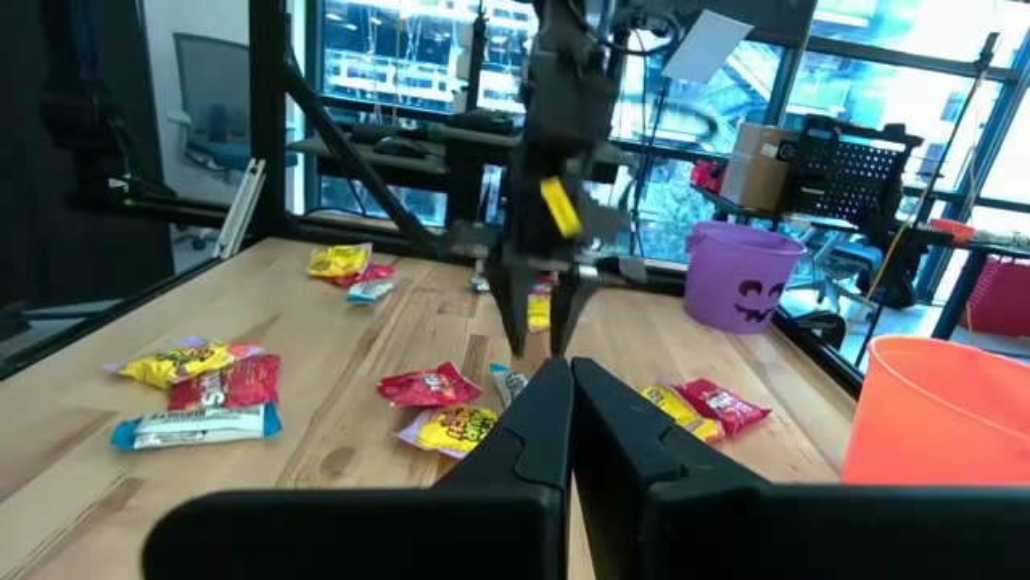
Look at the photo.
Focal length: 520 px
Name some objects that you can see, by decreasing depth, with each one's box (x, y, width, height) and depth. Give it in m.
1. black office chair: [167, 32, 84, 218]; 3.050 m
2. cardboard box: [721, 122, 77, 89]; 2.314 m
3. black office chair: [777, 116, 145, 197]; 2.298 m
4. yellow candy bag: [307, 243, 65, 34]; 0.655 m
5. purple bucket: [684, 221, 121, 113]; 0.638 m
6. red candy bag: [674, 379, 97, 58]; 0.475 m
7. red candy bag: [377, 362, 104, 44]; 0.409 m
8. yellow candy bag: [105, 337, 157, 51]; 0.408 m
9. red candy bag: [167, 354, 115, 57]; 0.396 m
10. yellow candy bag: [398, 406, 99, 53]; 0.374 m
11. white blue candy bag: [111, 403, 171, 48]; 0.323 m
12. orange bucket: [842, 337, 188, 148]; 0.294 m

